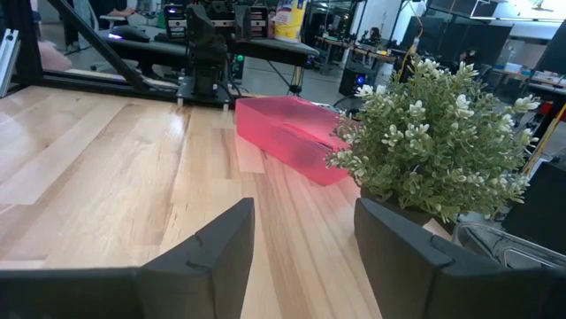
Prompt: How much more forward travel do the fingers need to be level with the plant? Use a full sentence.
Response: The fingertips would draw even with the plant after a forward move of 12.4 cm.

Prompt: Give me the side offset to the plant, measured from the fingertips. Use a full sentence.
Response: The side-to-side move that centers the gripper on the plant is 11.6 cm to the right.

